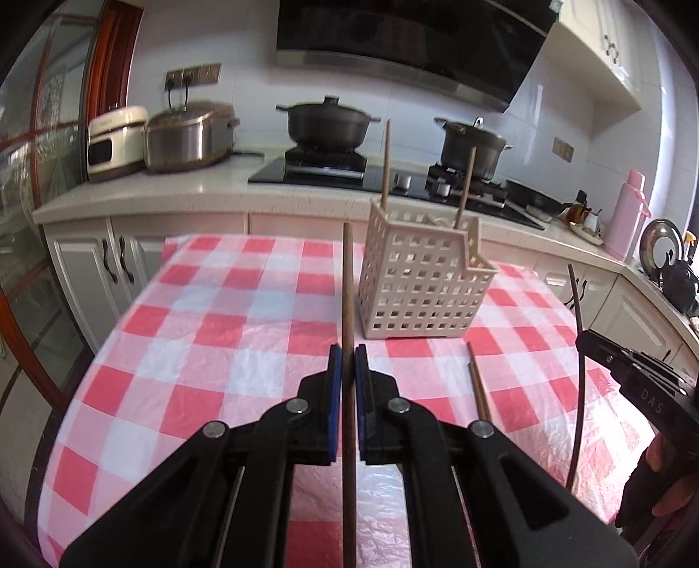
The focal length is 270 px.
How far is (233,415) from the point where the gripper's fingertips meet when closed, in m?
0.150

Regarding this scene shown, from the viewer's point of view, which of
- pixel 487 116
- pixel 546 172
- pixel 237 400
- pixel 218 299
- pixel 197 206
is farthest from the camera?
pixel 546 172

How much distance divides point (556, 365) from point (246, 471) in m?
0.430

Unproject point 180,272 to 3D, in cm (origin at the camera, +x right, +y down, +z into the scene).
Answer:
(-27.2, -2.4, 37.7)

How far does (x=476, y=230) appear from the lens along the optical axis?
0.317 metres

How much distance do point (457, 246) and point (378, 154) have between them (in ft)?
2.855

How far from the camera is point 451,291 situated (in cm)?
28.6

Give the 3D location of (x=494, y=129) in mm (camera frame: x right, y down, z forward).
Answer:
(646, -700, 913)

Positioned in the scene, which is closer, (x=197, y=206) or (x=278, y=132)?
(x=197, y=206)

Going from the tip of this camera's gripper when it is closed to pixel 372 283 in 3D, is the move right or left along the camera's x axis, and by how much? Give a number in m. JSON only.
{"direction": "right", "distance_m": 0.026}

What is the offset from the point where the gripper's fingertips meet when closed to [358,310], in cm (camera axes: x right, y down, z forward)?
(1.4, -0.4, 22.8)

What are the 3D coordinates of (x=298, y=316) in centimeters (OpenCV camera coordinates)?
(-6.3, 3.6, 33.4)

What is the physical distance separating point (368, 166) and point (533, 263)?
2.042 feet

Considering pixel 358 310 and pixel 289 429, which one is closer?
pixel 289 429

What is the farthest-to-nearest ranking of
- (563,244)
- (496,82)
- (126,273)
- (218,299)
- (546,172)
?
(546,172) > (496,82) > (563,244) > (126,273) > (218,299)

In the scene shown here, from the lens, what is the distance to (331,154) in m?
0.649

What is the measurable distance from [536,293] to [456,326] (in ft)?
1.046

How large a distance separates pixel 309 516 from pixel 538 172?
1520 millimetres

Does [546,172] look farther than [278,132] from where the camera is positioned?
Yes

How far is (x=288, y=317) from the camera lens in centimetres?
33.0

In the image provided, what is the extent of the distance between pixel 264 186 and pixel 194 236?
0.594 ft

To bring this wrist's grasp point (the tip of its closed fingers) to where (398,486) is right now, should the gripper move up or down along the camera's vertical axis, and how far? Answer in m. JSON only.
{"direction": "down", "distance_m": 0.125}

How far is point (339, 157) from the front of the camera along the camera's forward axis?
647 mm

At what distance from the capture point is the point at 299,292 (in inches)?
14.88

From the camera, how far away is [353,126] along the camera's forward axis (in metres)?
0.613

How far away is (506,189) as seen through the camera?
97.4cm

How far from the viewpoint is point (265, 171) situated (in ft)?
1.933
